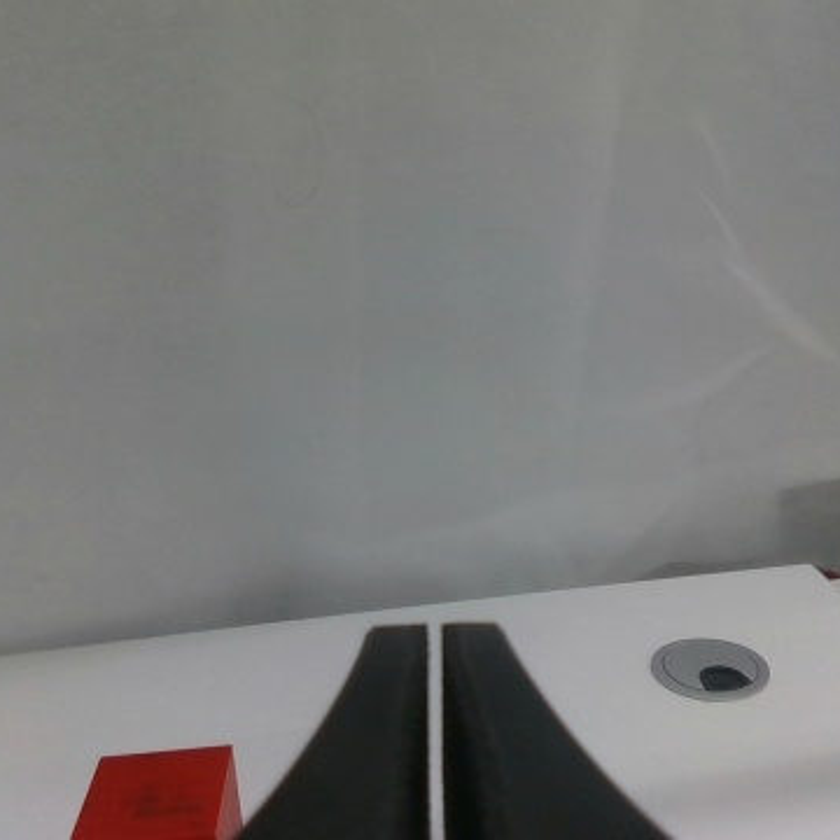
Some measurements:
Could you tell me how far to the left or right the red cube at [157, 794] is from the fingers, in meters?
0.095 m left
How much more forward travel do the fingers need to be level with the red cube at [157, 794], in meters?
around 0.211 m
